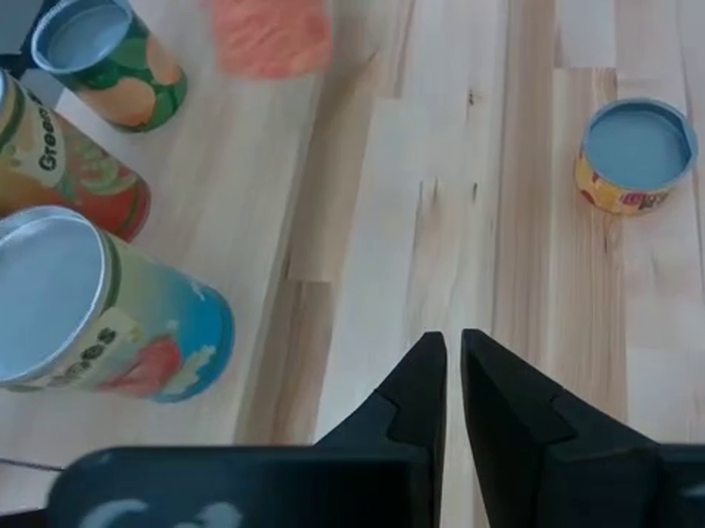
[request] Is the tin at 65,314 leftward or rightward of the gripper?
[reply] left
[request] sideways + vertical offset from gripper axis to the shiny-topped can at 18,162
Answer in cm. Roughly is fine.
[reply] left: 19 cm, then up: 3 cm
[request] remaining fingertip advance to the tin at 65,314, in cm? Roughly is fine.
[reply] about 6 cm
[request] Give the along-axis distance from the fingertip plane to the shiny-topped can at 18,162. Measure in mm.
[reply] about 124 mm
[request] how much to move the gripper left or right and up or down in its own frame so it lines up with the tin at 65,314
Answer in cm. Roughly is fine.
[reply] left: 14 cm, then down: 2 cm
